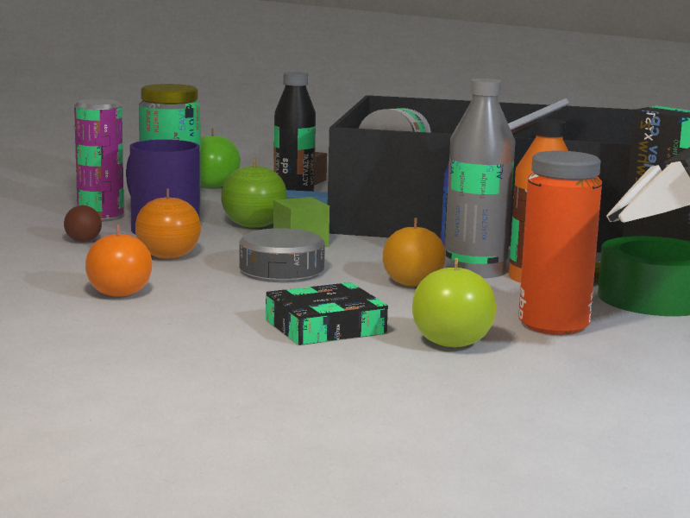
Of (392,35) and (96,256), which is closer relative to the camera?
(96,256)

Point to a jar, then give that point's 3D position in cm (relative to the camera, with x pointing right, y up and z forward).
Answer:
(560,242), at (18.3, 1.4, 108.2)

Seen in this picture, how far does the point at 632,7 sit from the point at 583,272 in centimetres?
286.6

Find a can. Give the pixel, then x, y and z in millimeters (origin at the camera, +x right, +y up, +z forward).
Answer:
[281,255], at (-61, 4, 1228)

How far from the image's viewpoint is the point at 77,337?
42.03 inches

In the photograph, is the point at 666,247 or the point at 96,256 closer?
the point at 96,256

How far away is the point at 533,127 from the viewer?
5.297 feet

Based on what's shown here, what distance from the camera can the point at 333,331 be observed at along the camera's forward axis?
42.32 inches

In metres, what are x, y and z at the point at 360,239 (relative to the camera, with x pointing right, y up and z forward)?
(0.017, 0.021, 1.408)

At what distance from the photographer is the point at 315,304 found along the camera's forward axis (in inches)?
42.77

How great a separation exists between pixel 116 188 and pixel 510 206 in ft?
1.514

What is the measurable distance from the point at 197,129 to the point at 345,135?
7.64 inches

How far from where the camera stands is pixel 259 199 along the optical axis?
4.620 feet

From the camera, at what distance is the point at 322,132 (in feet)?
6.770

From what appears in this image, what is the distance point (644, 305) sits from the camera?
3.846 ft

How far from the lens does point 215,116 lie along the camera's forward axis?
86.29 inches

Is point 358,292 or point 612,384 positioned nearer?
point 612,384

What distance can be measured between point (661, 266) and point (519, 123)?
37.0cm

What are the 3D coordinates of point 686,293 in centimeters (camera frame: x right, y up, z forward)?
(31.3, -3.1, 116.7)
